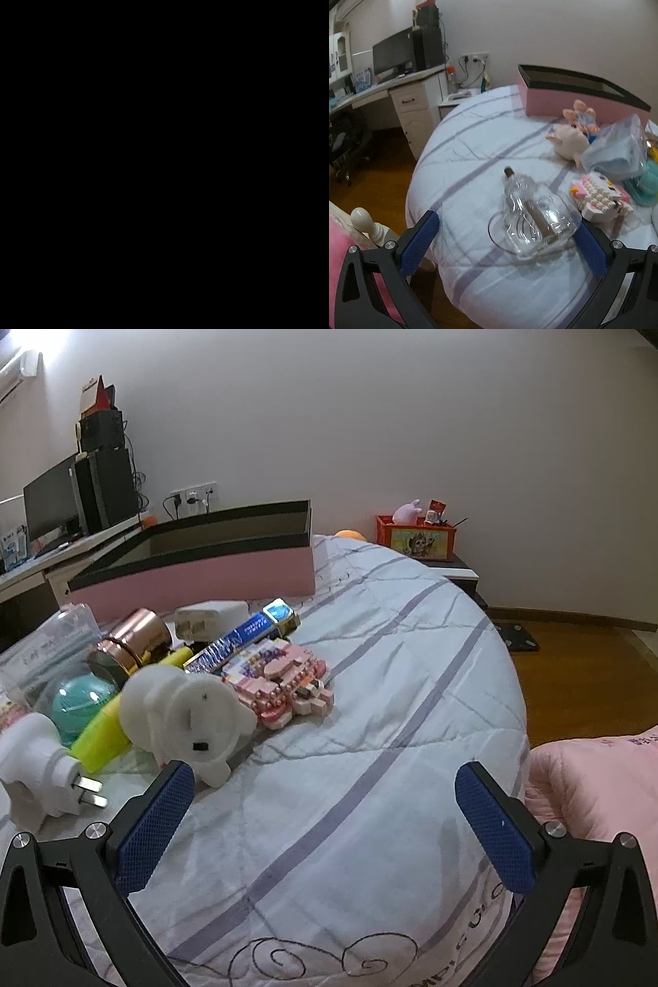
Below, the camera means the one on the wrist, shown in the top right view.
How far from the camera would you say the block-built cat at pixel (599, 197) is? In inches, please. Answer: 3.3
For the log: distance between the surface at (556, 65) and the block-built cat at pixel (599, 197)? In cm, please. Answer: 143.8
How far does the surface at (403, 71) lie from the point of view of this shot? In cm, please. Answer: 105.3
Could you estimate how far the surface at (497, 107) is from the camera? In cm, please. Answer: 25.2
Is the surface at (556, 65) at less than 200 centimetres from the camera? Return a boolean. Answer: true
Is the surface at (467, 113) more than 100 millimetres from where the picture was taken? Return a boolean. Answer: true
